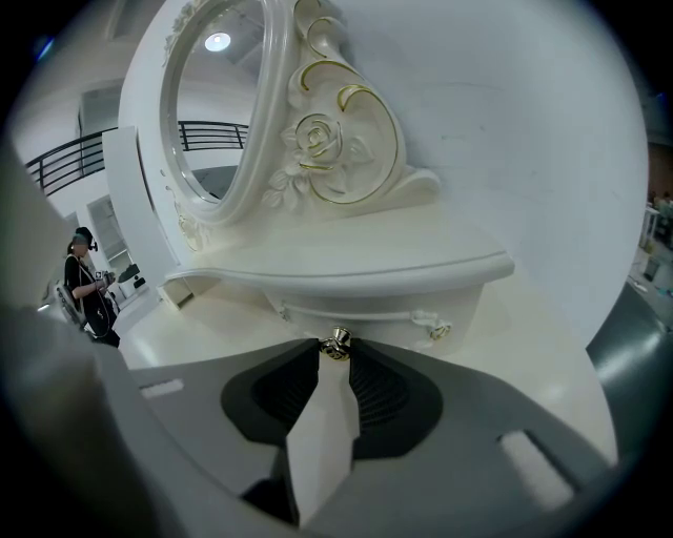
- Is the gap between the camera and the point at (339, 213) smaller than 10 cm? Format: JSON
- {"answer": false}
- depth of the point at (399, 312)
Measure in centimeters. Format: JSON
- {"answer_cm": 10.2}
- From where this photo was taken, how far away is the point at (296, 311)? Measure in centimeters. Format: JSON
- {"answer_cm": 12.8}
- The point at (328, 173) is how far from the camera? Measure in centimeters. Format: JSON
- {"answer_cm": 17.1}
